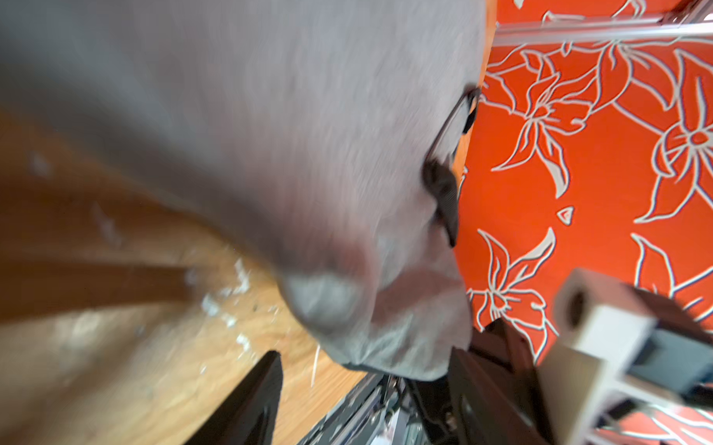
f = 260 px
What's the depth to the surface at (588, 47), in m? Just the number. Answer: 0.643
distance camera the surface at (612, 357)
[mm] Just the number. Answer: 116
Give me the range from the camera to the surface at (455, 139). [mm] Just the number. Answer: 256
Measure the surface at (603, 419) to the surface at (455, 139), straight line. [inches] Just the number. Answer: 8.4
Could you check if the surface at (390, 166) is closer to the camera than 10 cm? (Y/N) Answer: N
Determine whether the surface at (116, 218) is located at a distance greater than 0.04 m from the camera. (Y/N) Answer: Y
